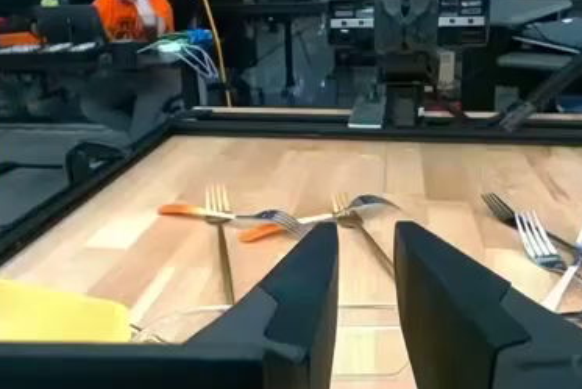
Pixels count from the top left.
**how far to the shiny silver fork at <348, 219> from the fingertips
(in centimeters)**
41.5 cm.

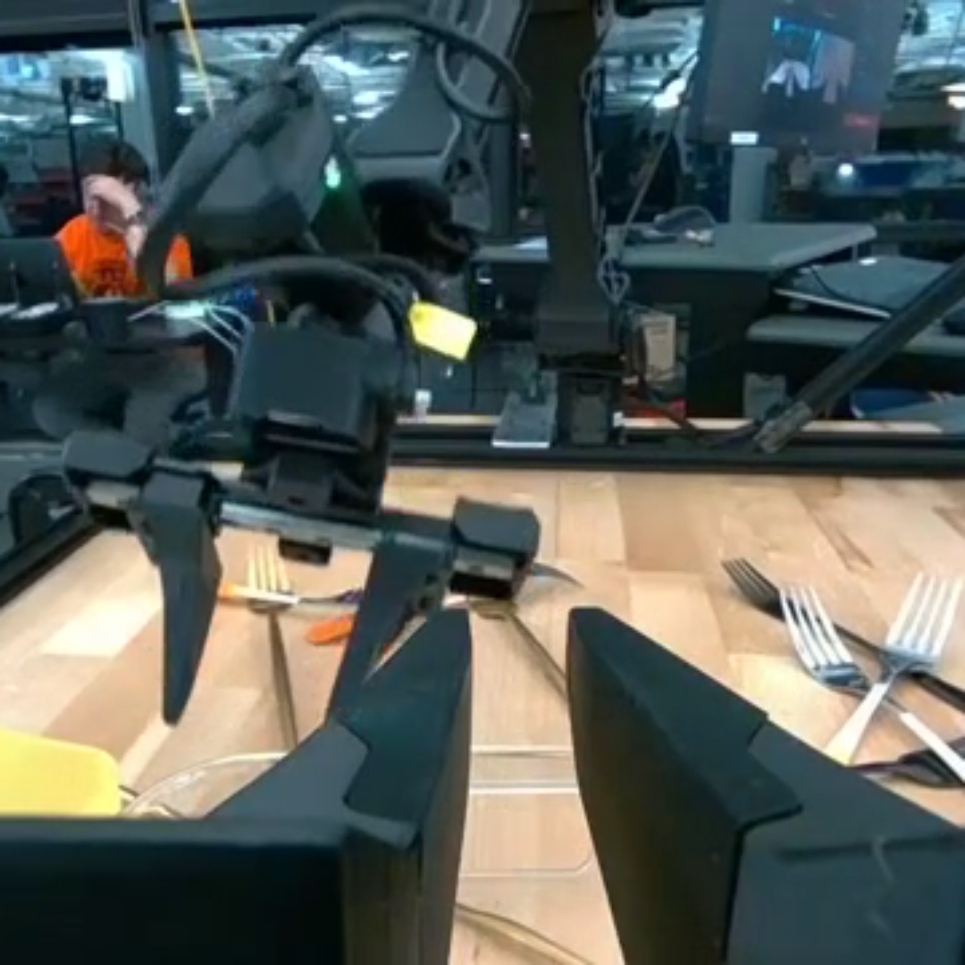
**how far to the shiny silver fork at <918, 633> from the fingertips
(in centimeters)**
43.9 cm.

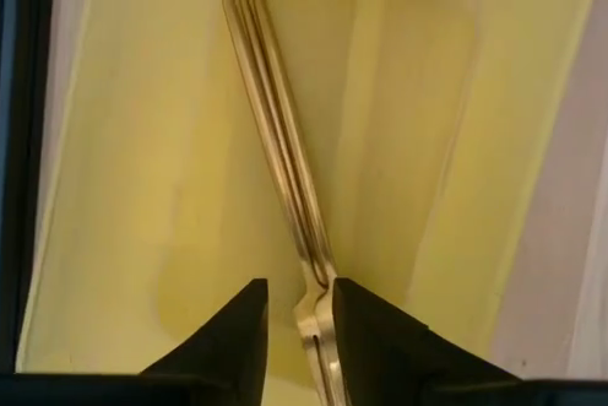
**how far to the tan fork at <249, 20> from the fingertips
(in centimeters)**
11.2 cm.

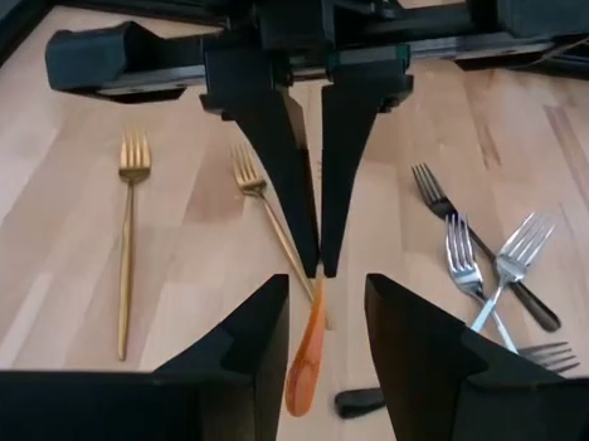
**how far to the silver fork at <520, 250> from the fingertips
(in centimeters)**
30.6 cm.

